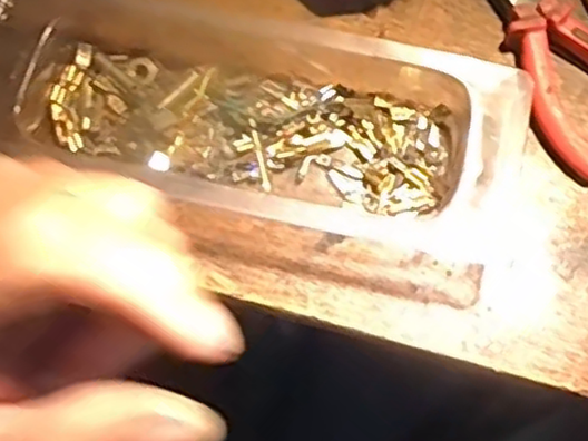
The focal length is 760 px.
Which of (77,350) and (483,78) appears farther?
(483,78)

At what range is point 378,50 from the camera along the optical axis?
0.321 metres

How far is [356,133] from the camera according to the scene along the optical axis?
348 millimetres

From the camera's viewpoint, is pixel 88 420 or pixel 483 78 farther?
pixel 483 78

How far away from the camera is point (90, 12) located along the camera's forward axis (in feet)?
1.169

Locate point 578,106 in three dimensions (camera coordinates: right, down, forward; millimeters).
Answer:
(135, -54, 347)

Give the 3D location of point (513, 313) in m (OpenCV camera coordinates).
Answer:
(0.095, 0.040, 0.325)

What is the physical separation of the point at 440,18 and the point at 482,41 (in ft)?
0.080

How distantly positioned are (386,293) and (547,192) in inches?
3.41

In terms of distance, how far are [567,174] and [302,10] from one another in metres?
0.151

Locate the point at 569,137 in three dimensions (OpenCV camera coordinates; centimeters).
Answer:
(12.4, -3.7, 33.0)

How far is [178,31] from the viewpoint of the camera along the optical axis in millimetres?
353

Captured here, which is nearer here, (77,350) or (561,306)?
(77,350)

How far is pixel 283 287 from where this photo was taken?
33.7 centimetres

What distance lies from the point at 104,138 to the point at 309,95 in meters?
0.095

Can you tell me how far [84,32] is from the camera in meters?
0.363

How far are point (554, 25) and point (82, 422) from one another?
0.272m

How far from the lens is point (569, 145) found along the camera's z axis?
330mm

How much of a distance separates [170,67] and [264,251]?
9.9 cm

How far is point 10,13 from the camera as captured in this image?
34.7 cm

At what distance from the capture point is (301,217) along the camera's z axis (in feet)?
1.032
